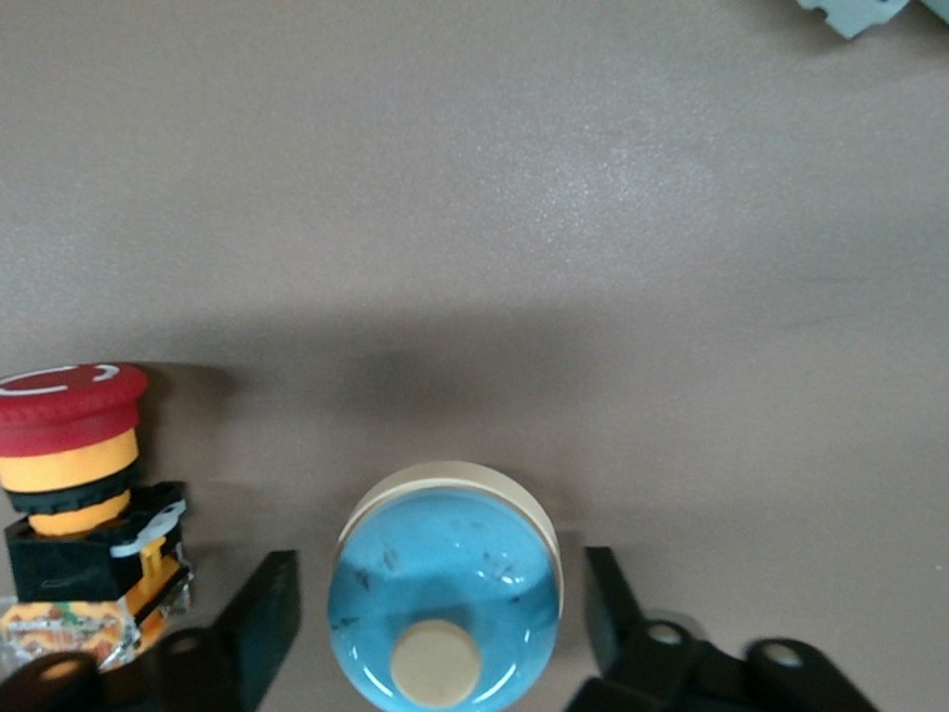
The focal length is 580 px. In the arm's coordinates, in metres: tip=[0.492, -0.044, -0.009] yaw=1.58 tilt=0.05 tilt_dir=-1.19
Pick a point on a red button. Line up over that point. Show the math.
Red button: pixel (61, 408)
Where the gripper would land: (439, 567)
Error right in the picture ≈ -0.080 m
Error up in the picture ≈ 0.055 m
Picture right, in the arm's axes = (cos(yaw), sin(yaw)) = (cos(1.58), sin(1.58)) = (-0.009, 1.000)
Picture up, in the arm's axes = (-sin(yaw), cos(yaw)) = (-1.000, -0.009)
Move = error right * picture right + error up * picture up = -0.080 * (-0.009, 1.000) + 0.055 * (-1.000, -0.009) = (-0.054, -0.080) m
Target = tip + move = (0.492, -0.044) + (-0.054, -0.080) = (0.438, -0.124) m
Distance to move = sqrt((-0.054)^2 + (-0.080)^2) = 0.097 m
Lined up to begin with (within 0.02 m)? 0.097 >= 0.02, so no
